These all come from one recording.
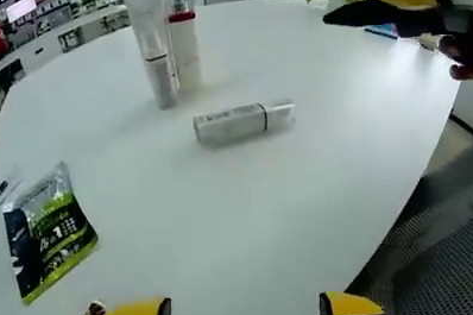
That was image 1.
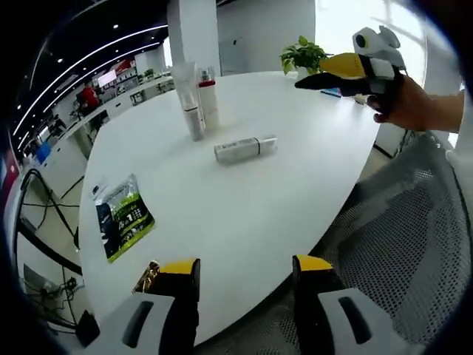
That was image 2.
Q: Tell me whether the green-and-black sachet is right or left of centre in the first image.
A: Left
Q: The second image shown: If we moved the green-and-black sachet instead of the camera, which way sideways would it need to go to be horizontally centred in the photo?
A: Right
